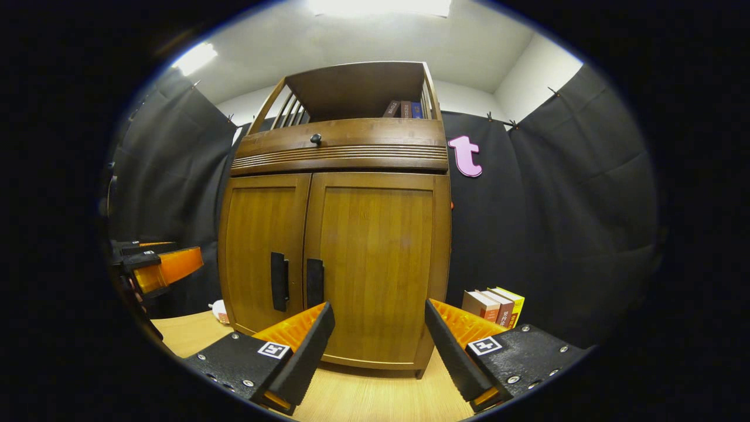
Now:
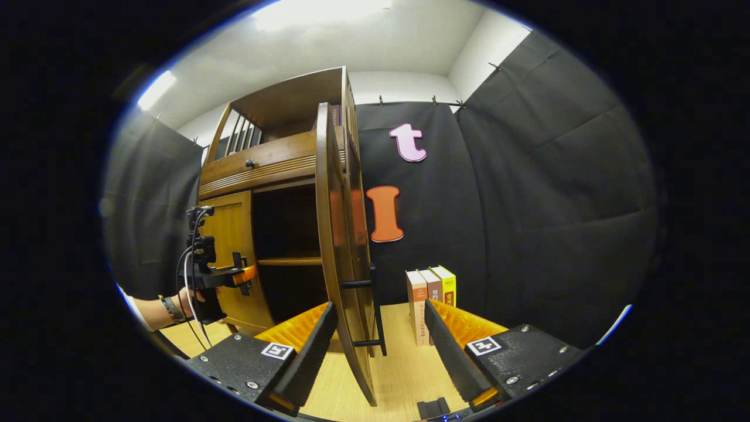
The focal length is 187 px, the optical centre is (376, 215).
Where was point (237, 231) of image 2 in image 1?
[280, 219]
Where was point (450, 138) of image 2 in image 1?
[504, 158]
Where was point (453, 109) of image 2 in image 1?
[506, 128]
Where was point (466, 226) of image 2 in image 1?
[511, 249]
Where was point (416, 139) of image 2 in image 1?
[473, 154]
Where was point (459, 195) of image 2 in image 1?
[509, 216]
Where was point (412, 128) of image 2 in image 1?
[469, 141]
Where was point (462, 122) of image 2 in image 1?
[515, 143]
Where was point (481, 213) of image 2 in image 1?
[526, 237]
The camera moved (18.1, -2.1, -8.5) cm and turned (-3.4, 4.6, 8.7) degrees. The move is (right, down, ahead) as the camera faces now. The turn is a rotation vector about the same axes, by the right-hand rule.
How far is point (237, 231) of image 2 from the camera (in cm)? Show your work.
Match in image 1: (280, 219)
Lens distortion: too large to triangulate
Estimated depth ≈ 45.8 cm
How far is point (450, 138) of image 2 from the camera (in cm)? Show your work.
Match in image 1: (504, 158)
Lens distortion: too large to triangulate
Estimated depth ≈ 102.9 cm
